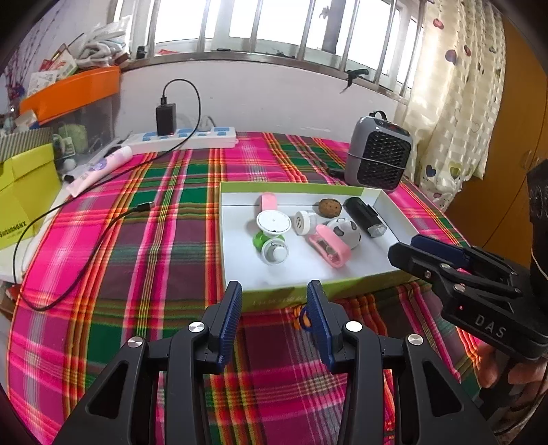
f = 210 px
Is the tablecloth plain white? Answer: No, it isn't.
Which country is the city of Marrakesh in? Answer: Morocco
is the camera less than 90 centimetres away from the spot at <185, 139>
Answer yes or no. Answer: Yes
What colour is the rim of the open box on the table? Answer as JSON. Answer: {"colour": "green"}
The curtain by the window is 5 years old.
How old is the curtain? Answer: 5 years
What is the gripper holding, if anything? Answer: The gripper doesn't clearly appear to be holding anything.
